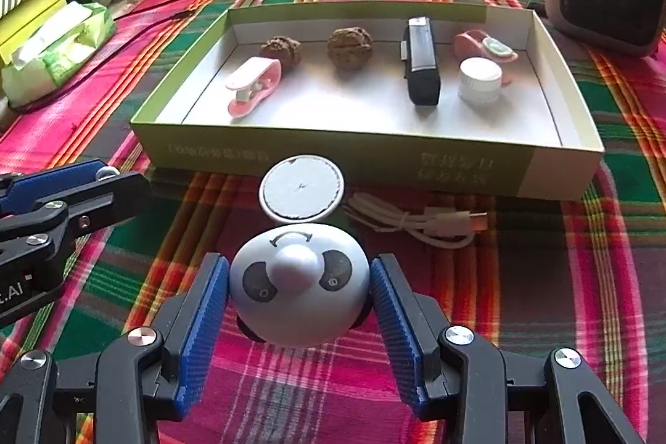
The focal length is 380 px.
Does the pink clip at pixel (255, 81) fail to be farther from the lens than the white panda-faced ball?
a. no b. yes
a.

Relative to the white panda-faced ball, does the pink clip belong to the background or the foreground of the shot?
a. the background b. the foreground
a.

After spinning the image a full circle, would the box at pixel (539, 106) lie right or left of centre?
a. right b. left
a.

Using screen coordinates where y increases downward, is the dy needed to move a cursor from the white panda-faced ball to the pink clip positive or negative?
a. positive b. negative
b.

